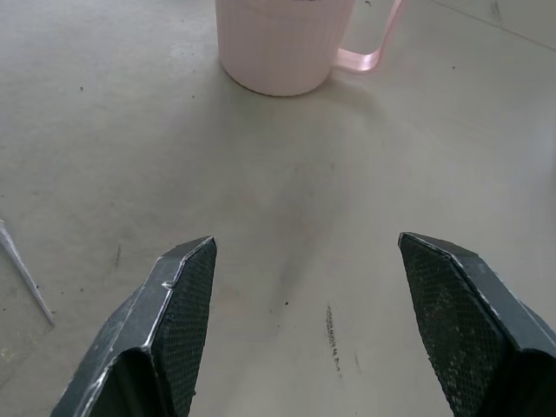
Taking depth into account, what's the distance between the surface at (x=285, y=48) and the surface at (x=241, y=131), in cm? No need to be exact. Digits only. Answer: 5
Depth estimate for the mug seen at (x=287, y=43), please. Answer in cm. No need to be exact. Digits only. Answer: 17
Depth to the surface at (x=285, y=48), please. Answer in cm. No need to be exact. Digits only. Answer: 17
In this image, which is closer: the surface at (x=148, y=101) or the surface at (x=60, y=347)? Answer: surface at (x=60, y=347)
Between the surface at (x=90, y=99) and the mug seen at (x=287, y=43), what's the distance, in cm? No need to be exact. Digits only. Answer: 11
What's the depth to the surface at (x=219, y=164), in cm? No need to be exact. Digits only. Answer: 17
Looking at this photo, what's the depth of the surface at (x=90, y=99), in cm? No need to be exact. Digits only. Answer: 18
